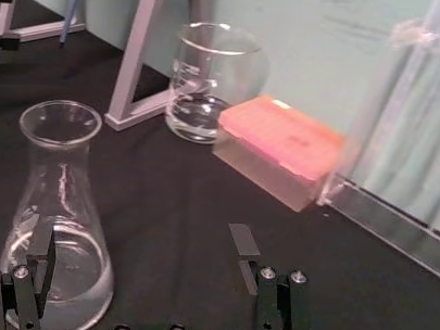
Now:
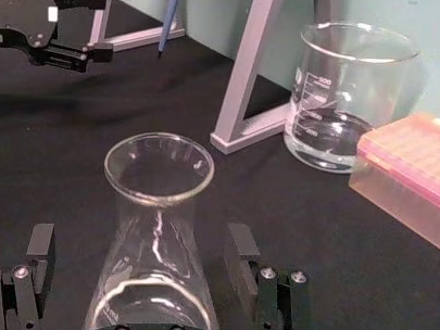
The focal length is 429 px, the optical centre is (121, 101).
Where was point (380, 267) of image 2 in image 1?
[230, 210]
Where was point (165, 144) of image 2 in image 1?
[66, 109]
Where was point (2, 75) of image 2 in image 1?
out of view
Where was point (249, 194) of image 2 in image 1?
[135, 162]
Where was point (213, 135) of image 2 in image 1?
[107, 115]
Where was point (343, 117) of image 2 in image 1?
[211, 100]
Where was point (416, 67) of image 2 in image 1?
[263, 60]
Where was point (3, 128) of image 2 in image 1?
out of view
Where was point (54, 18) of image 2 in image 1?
out of view
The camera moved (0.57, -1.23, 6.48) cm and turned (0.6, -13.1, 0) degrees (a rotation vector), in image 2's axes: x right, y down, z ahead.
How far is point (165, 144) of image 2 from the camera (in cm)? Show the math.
Same point in image 1: (66, 109)
Lens distortion: small
With the camera's turn undone = (66, 109) rotated by (-0.6, 13.1, 0) degrees = (165, 113)
Shift in y = 113 - 144 = -31 px
Pixels from centre = 113 - 101 = 12 px
Depth = (focal length * move down - pixels from centre * move ahead) / shift = (429 * (-1.23) - 12 * 6.48) / (-31) = (-527.67 - 77.76) / (-31) = -605.43 / (-31) = 19.5 cm
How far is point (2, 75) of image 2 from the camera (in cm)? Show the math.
Same point in image 1: out of view, so can't triangulate
Depth ~ 58.1 cm
